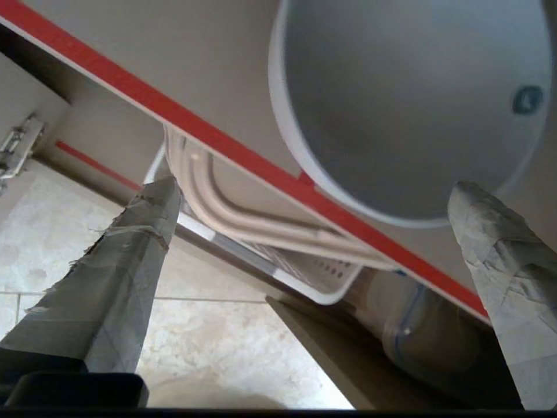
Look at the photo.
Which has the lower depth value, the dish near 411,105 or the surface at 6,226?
the dish near 411,105
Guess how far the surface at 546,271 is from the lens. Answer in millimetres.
87 millimetres from the camera.
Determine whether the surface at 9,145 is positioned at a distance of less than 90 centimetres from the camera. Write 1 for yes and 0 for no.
1
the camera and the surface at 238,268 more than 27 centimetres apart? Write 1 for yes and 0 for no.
1
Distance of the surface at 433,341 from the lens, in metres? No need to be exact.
The surface at 433,341 sits about 0.47 metres away.
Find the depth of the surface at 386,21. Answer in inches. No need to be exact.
That's 7 inches.
